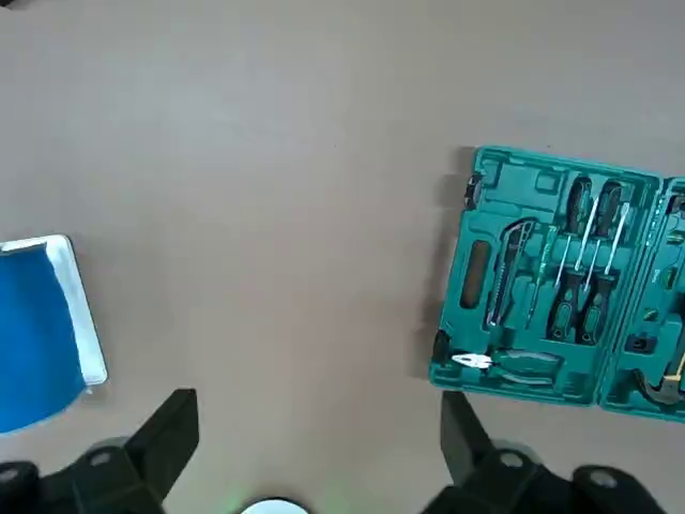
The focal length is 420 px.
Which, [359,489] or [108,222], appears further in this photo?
[359,489]

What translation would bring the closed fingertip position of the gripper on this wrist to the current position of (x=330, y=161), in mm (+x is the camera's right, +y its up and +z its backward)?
(-12, 194, -428)

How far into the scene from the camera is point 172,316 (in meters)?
0.637

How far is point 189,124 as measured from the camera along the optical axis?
0.577 m

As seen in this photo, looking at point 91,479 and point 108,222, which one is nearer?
point 91,479

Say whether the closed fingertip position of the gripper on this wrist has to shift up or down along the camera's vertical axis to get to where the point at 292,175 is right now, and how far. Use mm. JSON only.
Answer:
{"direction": "up", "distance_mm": 175}

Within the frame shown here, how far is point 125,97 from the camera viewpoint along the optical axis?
0.570 m

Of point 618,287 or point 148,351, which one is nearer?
point 618,287

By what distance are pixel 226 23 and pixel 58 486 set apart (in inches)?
23.35

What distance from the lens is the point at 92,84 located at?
56.7 cm

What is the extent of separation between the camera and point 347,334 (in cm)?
63.9

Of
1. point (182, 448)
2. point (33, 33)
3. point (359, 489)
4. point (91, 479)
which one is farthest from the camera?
point (359, 489)

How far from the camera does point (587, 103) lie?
56.2 cm

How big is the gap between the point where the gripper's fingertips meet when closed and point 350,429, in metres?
0.563

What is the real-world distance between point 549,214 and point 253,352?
1.578 feet

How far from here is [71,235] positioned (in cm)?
61.1

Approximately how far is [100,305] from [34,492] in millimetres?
622

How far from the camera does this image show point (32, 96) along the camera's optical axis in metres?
0.571

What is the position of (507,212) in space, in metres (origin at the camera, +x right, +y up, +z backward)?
(0.227, 0.070, -0.576)

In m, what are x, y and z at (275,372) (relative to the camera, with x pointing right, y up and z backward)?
(-0.108, -0.172, -0.654)

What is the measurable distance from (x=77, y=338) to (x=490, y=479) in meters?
0.699

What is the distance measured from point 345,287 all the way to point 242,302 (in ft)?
0.517

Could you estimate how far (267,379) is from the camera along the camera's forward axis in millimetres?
657

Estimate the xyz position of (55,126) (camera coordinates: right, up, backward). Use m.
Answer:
(-0.407, 0.192, -0.580)

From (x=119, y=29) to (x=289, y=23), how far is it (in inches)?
9.02

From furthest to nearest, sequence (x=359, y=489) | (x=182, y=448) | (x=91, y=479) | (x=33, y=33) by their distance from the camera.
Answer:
(x=359, y=489)
(x=33, y=33)
(x=182, y=448)
(x=91, y=479)

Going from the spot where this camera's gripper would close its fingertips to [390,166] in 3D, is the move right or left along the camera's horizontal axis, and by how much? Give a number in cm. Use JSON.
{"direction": "right", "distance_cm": 7.3}
